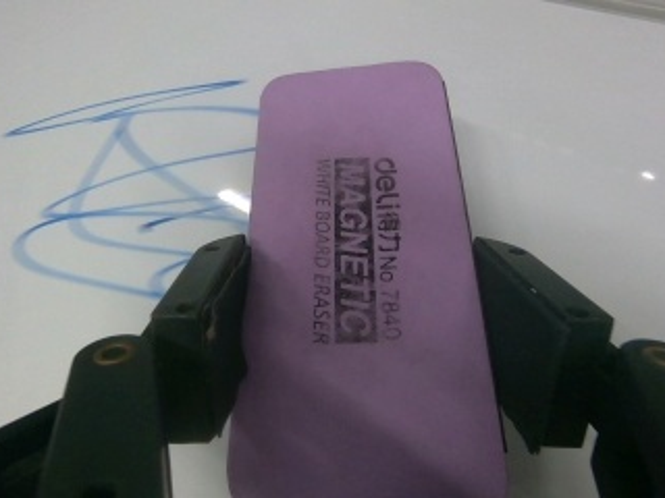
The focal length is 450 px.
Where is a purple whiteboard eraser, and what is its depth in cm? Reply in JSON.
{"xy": [364, 420], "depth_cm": 7.6}
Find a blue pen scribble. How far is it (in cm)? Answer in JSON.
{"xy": [185, 204], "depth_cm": 14.7}
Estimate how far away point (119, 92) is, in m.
0.176
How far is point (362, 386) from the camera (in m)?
0.078
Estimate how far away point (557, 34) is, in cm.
15.8
